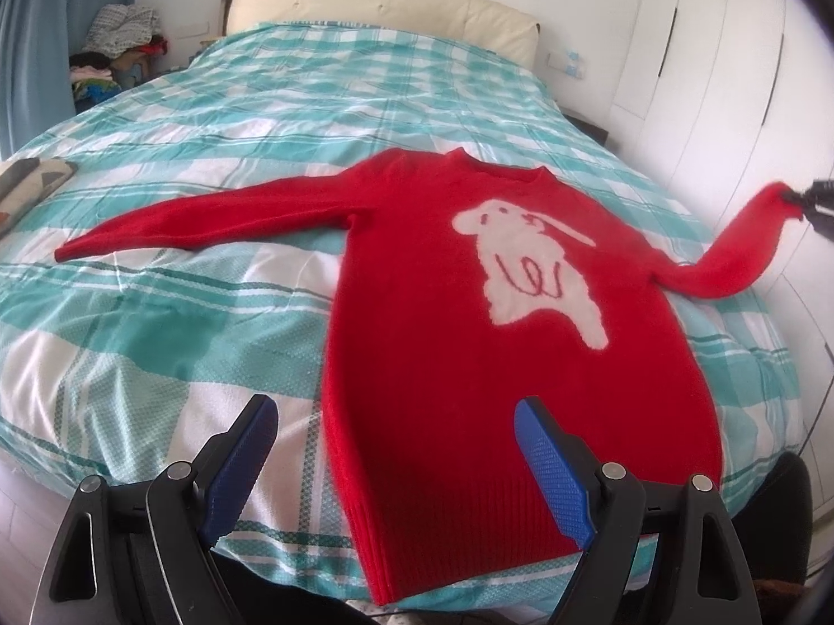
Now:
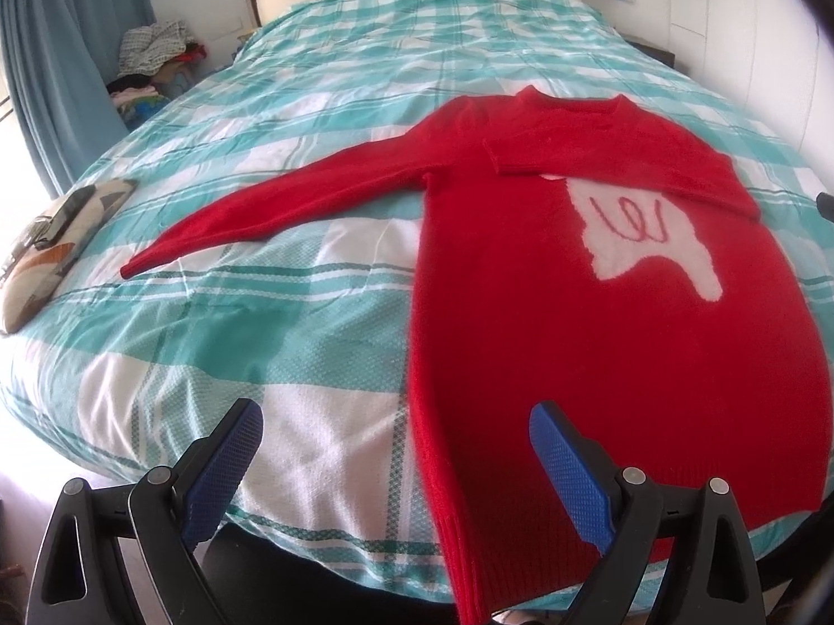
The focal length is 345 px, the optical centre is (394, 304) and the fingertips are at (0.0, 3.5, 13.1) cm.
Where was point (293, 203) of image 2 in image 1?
[229, 221]
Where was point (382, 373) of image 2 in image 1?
[299, 381]
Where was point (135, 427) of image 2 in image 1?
[59, 408]
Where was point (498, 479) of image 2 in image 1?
[398, 477]
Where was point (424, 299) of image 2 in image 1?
[340, 322]
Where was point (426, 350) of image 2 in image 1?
[340, 365]
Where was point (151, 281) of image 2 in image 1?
[84, 269]
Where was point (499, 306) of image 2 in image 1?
[404, 335]
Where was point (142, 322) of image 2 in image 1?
[74, 307]
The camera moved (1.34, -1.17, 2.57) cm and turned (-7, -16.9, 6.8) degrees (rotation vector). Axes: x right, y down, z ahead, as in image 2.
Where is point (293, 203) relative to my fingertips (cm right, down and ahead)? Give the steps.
Same point in image 1: (229, 221)
Lens distortion: too large to triangulate
Depth by eye ≈ 30.0 cm
Right of the camera ≈ -9.3 cm
Down from the camera ≈ -9.4 cm
From the fingertips = (right, down, depth) - fingertips = (-9.3, -9.4, 30.0) - (0.0, 3.5, 13.1) = (-9.3, -12.9, 16.9) cm
Is that point where the fingertips would close? no
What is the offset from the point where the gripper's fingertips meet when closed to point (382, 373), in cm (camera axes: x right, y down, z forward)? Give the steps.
Same point in image 1: (299, 381)
Lens distortion: too large to triangulate
Depth by eye ≈ 17.1 cm
Right of the camera = (x - centre x) * depth / focal length = (382 - 394) * 17.1 / 345 = -0.6 cm
Down from the camera = (y - centre y) * depth / focal length = (373 - 304) * 17.1 / 345 = 3.4 cm
From the fingertips = (right, down, depth) - fingertips = (-0.6, 3.4, 17.1) - (0.0, 3.5, 13.1) = (-0.6, -0.1, 4.0) cm
Is that point where the fingertips would close? no
